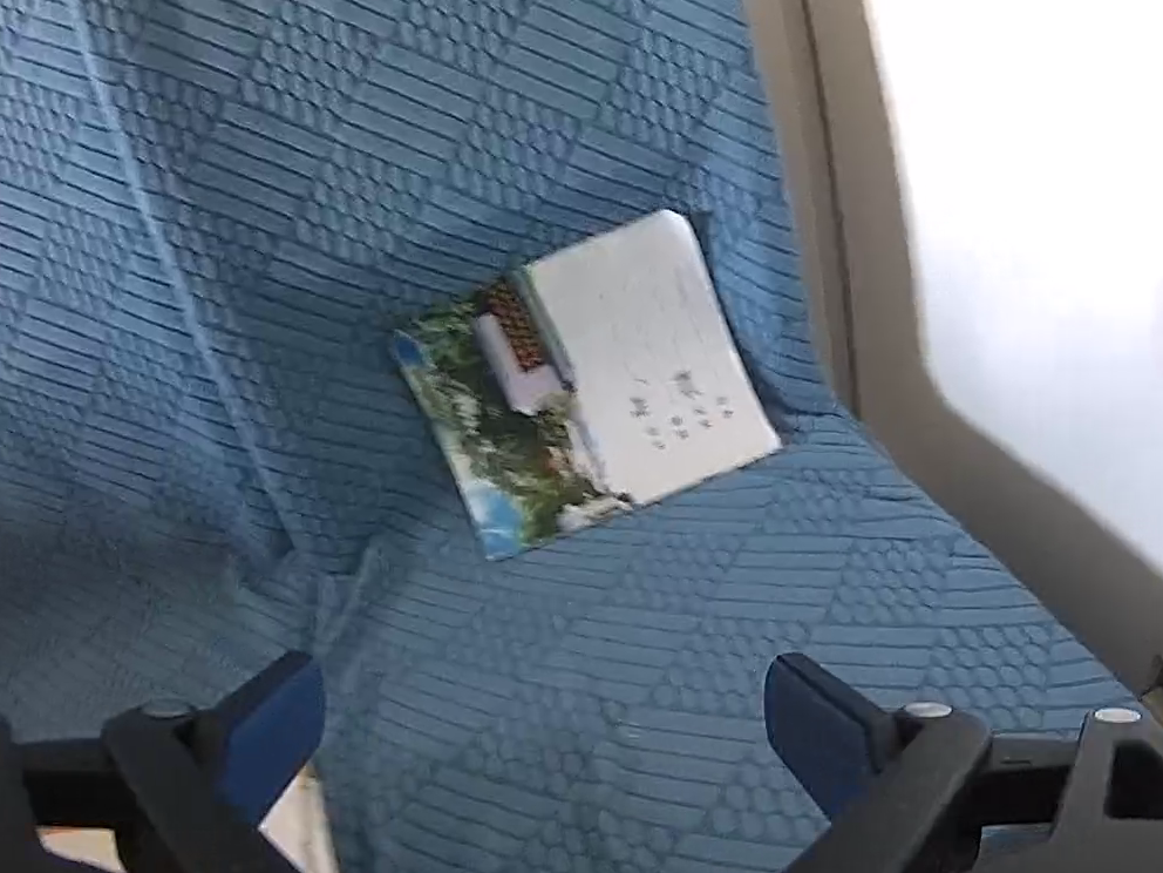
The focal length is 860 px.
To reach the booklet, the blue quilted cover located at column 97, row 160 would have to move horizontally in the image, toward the right.
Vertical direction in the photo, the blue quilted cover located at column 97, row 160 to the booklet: down.
